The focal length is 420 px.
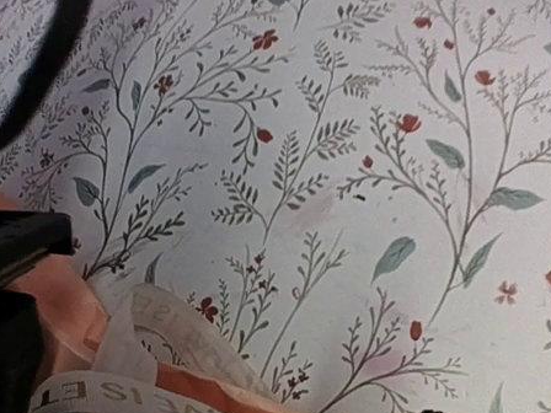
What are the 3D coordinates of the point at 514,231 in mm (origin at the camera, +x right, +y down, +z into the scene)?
(112, 10, 174)

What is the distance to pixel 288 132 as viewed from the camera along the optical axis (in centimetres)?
23.0

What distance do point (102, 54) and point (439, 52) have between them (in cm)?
26.0

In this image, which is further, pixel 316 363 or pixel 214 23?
pixel 214 23

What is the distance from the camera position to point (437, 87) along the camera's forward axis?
0.712ft

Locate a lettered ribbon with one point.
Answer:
[166, 412]

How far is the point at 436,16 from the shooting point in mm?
239

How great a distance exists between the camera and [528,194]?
0.179 m

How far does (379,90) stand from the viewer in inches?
8.89

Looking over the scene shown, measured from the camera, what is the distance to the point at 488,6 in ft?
0.764

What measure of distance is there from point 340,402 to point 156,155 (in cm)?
17.5

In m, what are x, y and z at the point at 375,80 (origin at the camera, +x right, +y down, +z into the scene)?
(0.058, -0.072, 0.229)

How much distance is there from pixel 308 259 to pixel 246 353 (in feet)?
0.172

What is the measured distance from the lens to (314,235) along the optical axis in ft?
0.658

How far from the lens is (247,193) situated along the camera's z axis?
0.722ft

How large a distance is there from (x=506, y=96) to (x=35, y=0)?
20.59 inches

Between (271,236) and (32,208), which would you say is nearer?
(271,236)
